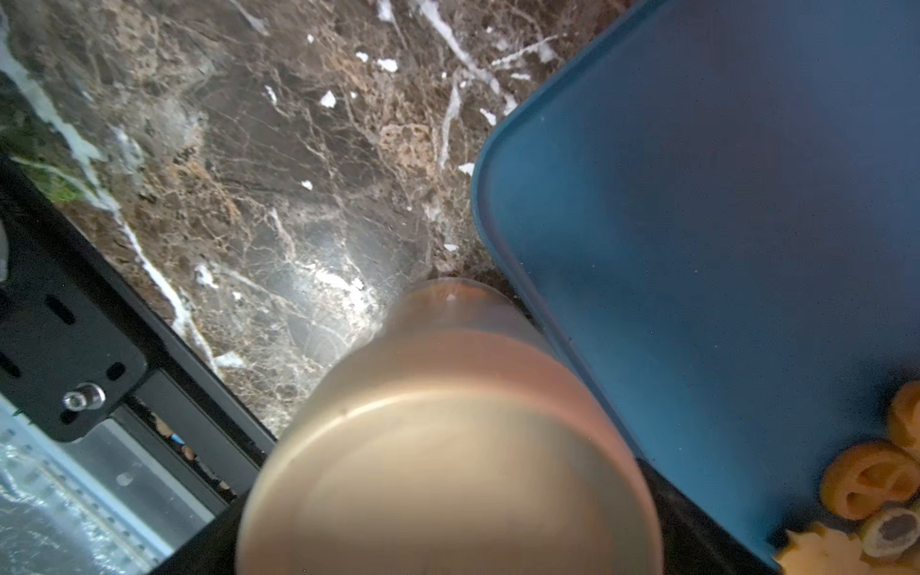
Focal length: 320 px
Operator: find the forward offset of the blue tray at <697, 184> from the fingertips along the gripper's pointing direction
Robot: Depth-wise, along the approach, the blue tray at <697, 184> lies in front of the fingers by 9.2cm.
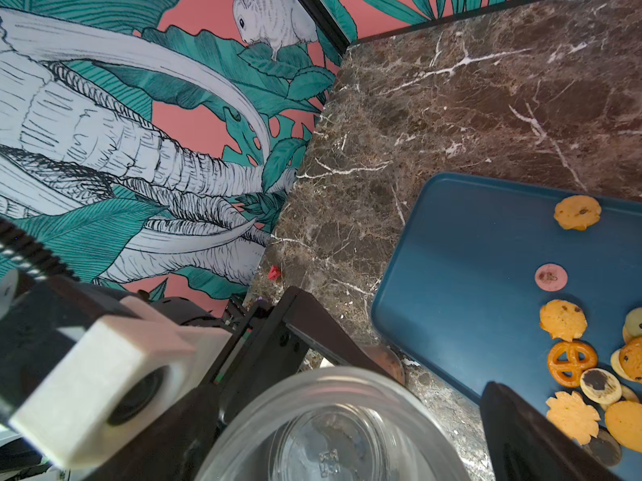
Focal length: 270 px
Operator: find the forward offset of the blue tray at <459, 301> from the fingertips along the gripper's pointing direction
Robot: Depth-wise, along the approach, the blue tray at <459, 301> lies in front of the fingers by 24.9cm.
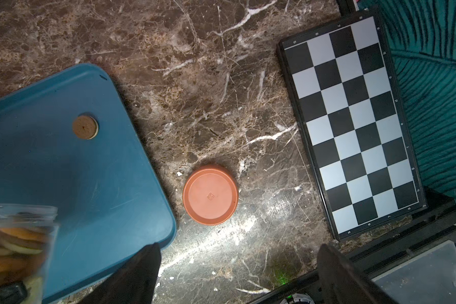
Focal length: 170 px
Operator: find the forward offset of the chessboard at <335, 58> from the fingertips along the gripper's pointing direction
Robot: Depth-wise, along the approach, the chessboard at <335, 58> lies in front of the fingers by 20.1cm.
